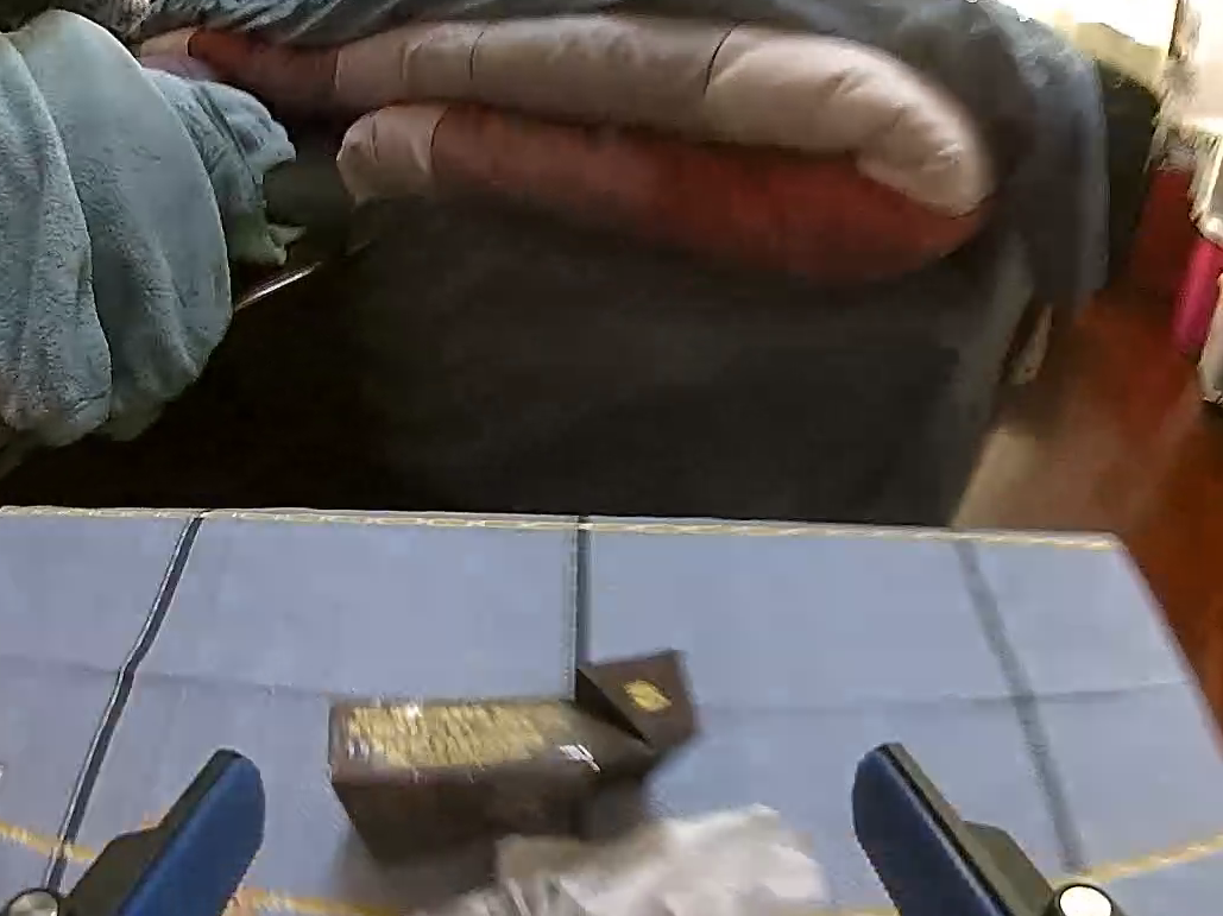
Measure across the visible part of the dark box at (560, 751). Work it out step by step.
Actual size ~ 8.6 cm
Endpoints: (333, 787), (697, 730)
Size in the image = sqrt((697 - 333)**2 + (787 - 730)**2) = 368 px
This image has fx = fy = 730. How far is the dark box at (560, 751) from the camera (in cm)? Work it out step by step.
Distance = focal length * actual size / size in the image = 730 * 8.6 / 368 = 17.1 cm
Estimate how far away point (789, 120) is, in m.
0.369
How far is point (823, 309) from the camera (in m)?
0.436
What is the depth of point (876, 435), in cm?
45.6
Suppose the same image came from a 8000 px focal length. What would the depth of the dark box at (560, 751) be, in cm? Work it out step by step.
Distance = focal length * actual size / size in the image = 8000 * 8.6 / 368 = 187.0 cm
